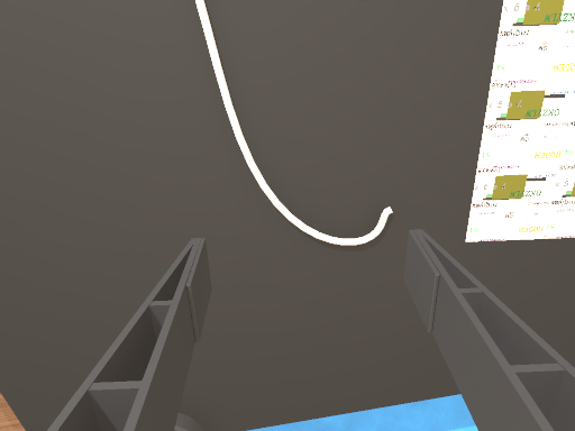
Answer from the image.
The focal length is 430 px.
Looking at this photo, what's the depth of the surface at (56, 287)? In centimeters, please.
It's 41.4 cm away.
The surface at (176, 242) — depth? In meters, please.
That's 0.398 m.
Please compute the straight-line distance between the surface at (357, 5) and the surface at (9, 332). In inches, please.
About 17.5 in.
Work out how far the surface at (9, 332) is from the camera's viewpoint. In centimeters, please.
That's 43.4 cm.
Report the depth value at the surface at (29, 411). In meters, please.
0.479 m.
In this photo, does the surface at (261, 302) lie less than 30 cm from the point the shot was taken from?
no
